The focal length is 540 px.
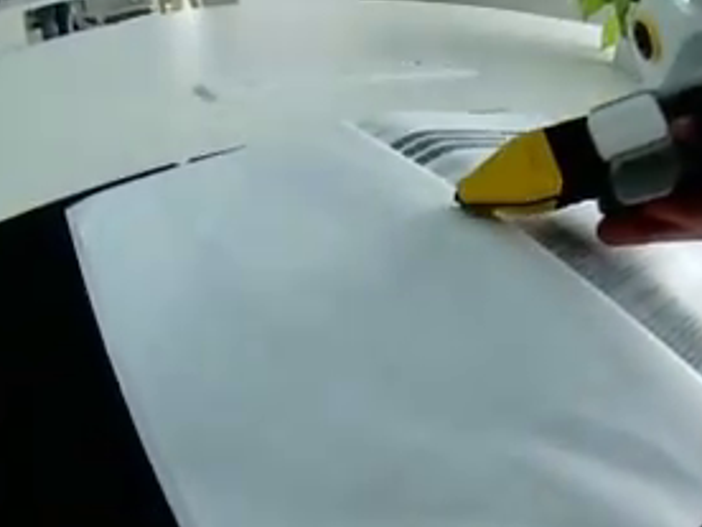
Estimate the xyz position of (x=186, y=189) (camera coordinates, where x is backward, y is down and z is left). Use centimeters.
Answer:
(-28.3, -4.3, 8.8)

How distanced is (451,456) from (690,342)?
0.419 ft

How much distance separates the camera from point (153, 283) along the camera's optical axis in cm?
21.6

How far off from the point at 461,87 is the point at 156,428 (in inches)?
17.37

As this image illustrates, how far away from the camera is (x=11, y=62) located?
665 mm

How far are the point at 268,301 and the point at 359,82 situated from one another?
331mm

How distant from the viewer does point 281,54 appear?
569 millimetres

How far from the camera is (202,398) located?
166mm

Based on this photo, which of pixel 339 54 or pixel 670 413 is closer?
pixel 670 413

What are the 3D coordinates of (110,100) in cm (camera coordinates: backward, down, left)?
(-43.8, -15.6, 21.3)

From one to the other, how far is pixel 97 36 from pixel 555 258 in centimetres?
80.2

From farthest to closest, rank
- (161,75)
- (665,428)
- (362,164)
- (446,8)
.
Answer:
(446,8) > (161,75) > (362,164) > (665,428)

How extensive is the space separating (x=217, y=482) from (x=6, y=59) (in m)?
0.86

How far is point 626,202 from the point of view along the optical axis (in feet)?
0.69

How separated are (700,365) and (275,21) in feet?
2.48

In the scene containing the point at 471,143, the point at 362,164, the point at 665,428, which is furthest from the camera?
the point at 471,143

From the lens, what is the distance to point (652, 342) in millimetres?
194

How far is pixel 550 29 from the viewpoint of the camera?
42.55 inches

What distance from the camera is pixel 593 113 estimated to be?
0.20 meters

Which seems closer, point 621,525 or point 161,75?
point 621,525

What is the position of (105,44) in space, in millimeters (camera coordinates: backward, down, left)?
(-677, -333, 348)

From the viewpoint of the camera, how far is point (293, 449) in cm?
15.1

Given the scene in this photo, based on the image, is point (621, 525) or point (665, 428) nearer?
point (621, 525)
